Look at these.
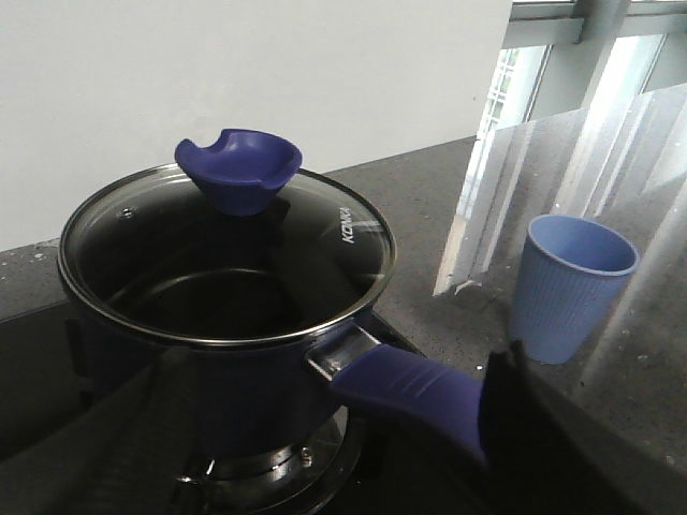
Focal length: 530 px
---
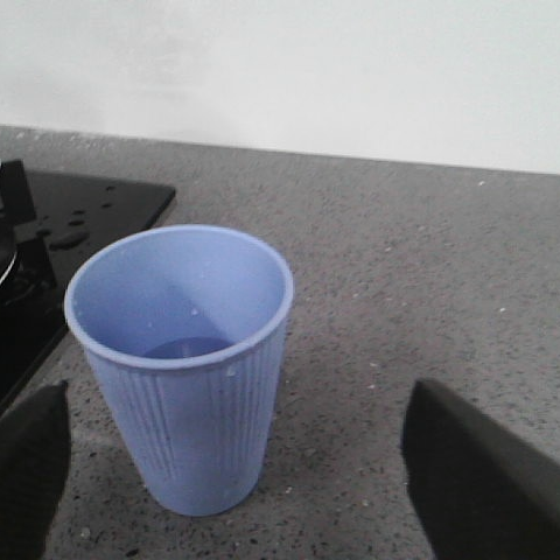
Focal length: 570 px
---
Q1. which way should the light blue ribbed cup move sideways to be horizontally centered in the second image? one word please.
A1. right

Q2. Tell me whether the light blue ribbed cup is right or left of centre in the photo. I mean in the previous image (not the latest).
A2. right

